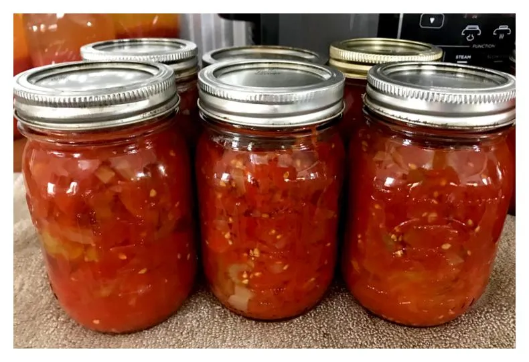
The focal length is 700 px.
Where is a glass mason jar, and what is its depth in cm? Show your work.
Position in the image: (108, 190)
Endpoints: (84, 62), (134, 329)
Size in the image = sqrt((134 - 84)^2 + (329 - 62)^2) = 272 px
True size ≈ 13.0 cm
Depth = focal length * true size / size in the image = 700 * 13.0 / 272 = 33.5 cm
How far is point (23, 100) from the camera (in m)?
0.317
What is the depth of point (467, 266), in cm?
35.1
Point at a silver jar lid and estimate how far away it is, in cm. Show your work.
Position in the image: (94, 95)
Endpoints: (15, 100), (175, 90)
Size in the image = sqrt((175 - 15)^2 + (100 - 90)^2) = 160 px
True size ≈ 7.3 cm
Depth = focal length * true size / size in the image = 700 * 7.3 / 160 = 31.9 cm
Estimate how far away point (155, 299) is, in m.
0.359
